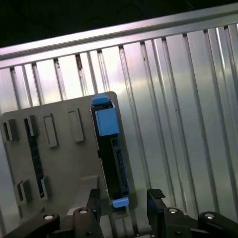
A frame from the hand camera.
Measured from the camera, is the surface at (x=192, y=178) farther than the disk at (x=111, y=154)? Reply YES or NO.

YES.

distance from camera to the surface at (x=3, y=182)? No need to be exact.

0.35 metres.

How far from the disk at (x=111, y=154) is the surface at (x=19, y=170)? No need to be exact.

0.22 metres.

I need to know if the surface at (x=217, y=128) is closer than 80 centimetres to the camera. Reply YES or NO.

YES.

